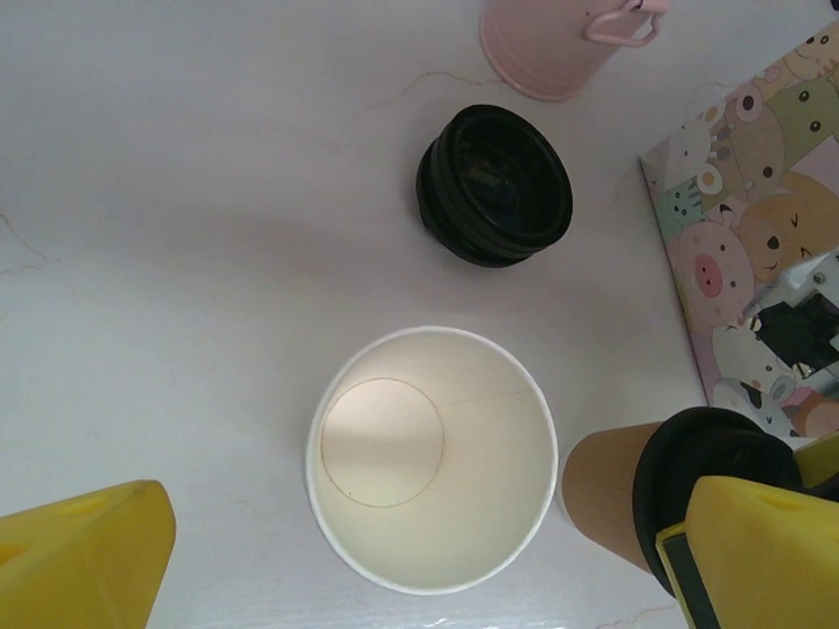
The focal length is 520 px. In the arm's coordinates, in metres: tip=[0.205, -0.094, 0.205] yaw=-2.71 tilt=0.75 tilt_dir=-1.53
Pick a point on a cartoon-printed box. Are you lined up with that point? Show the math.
Cartoon-printed box: pixel (760, 198)
Spot straight below the gripper: (316, 463)
Error right in the image ≈ 0.234 m
Error up in the image ≈ 0.139 m
Image right, in the arm's axes = (cos(yaw), sin(yaw)) = (cos(-2.71), sin(-2.71)) = (-0.908, -0.418)
Image up, in the arm's axes = (-sin(yaw), cos(yaw)) = (0.418, -0.908)
Move = error right × image right + error up × image up = 0.234 × (-0.908, -0.418) + 0.139 × (0.418, -0.908) = (-0.154, -0.224) m
New position = tip + move = (0.205, -0.094) + (-0.154, -0.224) = (0.051, -0.318) m
Distance to move = √((-0.154)² + (-0.224)²) = 0.272 m
Lined up (within 0.02 m)? 0.272 ≥ 0.02, so no
